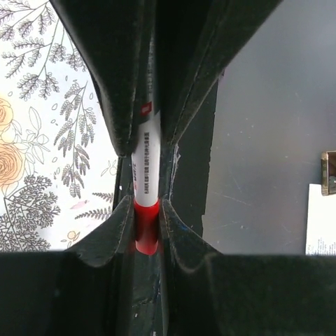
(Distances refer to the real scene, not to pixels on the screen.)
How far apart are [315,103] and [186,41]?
0.501 meters

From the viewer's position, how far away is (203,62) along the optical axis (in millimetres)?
62

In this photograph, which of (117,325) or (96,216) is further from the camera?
(96,216)

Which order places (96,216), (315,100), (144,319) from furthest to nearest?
(315,100) > (144,319) > (96,216)

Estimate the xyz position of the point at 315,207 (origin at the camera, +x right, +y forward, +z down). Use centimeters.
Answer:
(25.6, 48.9, 6.9)

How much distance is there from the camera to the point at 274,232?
0.426m

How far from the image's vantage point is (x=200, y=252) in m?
0.077

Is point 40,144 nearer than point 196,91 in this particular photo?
No

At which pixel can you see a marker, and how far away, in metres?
(147, 176), 0.101 metres

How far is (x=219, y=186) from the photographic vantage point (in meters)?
0.358

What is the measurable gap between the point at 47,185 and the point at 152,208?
0.520ft

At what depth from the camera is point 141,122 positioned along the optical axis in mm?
83

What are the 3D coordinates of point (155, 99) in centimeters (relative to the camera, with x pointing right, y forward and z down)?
(-0.4, 7.9, -2.0)

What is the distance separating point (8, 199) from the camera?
0.220 m

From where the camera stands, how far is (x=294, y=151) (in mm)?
452

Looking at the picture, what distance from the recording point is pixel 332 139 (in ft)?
1.708

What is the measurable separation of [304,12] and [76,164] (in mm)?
450

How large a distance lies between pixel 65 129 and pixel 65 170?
1.50 inches
